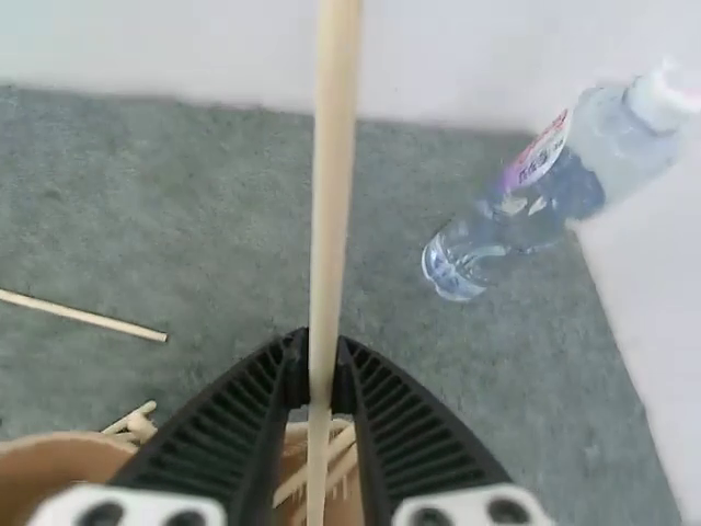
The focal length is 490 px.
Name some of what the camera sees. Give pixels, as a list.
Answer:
- bottle (526, 202)

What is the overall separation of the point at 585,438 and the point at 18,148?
19.89 inches

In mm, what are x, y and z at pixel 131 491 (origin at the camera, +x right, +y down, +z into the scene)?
(-35, 35, 76)

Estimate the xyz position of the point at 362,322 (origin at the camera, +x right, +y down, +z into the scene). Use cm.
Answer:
(0.1, 4.9, 40.7)

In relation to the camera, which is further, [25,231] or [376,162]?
[376,162]

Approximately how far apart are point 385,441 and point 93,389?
289 mm

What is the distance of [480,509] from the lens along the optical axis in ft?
0.24

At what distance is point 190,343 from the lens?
0.35 m

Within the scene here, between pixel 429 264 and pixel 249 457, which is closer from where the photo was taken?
pixel 249 457

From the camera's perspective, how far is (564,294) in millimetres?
478

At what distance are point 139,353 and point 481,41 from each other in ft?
1.38

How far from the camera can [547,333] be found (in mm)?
451

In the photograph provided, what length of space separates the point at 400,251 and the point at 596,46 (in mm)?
308

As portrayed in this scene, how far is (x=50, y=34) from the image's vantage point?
0.38 metres

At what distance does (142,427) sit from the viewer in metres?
0.31

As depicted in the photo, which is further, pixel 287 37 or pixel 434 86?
pixel 434 86

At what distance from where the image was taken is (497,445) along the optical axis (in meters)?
0.40

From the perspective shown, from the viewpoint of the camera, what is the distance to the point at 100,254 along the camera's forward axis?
0.36 metres
